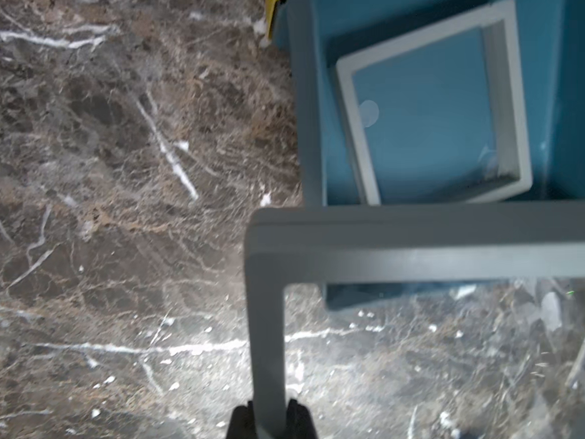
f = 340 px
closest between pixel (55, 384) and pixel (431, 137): pixel (431, 137)
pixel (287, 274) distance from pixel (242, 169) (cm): 22.5
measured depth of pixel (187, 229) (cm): 28.0
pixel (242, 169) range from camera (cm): 28.3
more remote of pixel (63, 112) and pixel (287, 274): pixel (63, 112)
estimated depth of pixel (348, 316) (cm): 31.0
